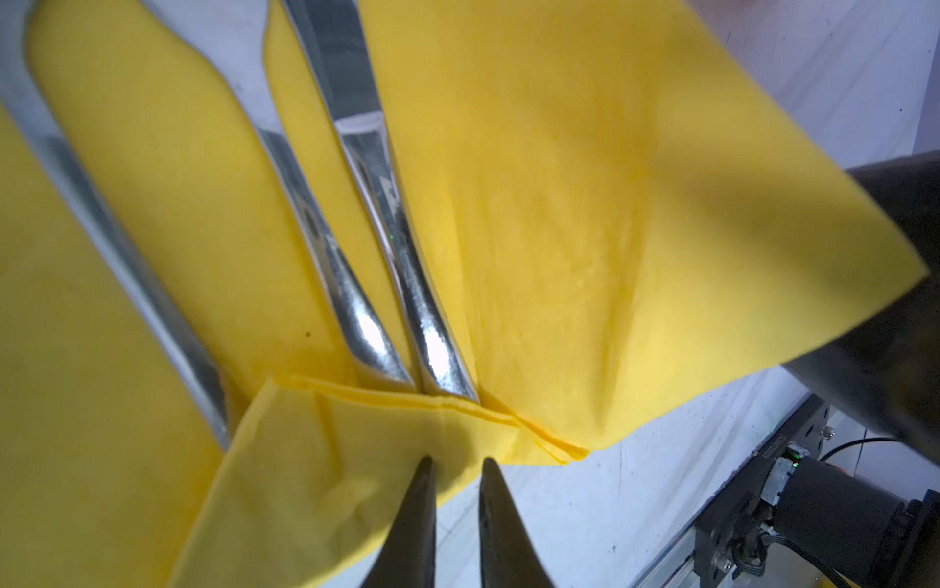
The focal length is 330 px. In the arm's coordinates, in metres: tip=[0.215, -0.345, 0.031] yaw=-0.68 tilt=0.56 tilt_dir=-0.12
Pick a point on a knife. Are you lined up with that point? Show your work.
Knife: pixel (328, 23)
Where the gripper would land: (451, 470)
Error right in the image ≈ -0.027 m
Error up in the image ≈ 0.105 m
Image right, in the arm's axes = (cos(yaw), sin(yaw)) = (cos(-0.68), sin(-0.68)) = (0.778, -0.629)
Image up, in the arm's axes = (-sin(yaw), cos(yaw)) = (0.629, 0.778)
Move = error right * image right + error up * image up = -0.027 * (0.778, -0.629) + 0.105 * (0.629, 0.778) = (0.045, 0.099) m
New position = tip + move = (0.215, -0.345) + (0.045, 0.099) = (0.260, -0.246) m
Length of the move = sqrt(0.045^2 + 0.099^2) = 0.109 m
Lined up (within 0.02 m)? 0.109 >= 0.02, so no
